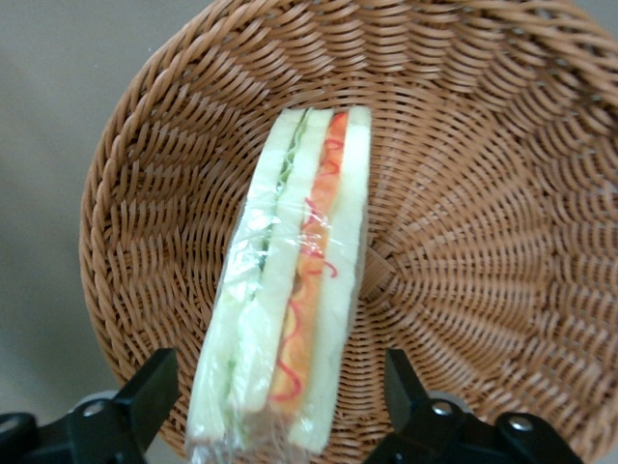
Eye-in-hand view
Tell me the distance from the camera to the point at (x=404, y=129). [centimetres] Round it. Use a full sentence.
The picture puts the point at (x=404, y=129) at a depth of 20 cm.
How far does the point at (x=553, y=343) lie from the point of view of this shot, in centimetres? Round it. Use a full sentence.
From where the picture was taken, the point at (x=553, y=343) is about 21 cm away.
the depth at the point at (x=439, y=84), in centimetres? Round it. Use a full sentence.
The point at (x=439, y=84) sits 20 cm from the camera.
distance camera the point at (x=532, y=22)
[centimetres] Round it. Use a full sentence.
Seen from the camera, the point at (x=532, y=22) lies at a depth of 15 cm.
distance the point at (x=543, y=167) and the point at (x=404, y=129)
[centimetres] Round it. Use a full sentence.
A string stretched from the point at (x=543, y=167) to the point at (x=404, y=129) would measure 8 cm.
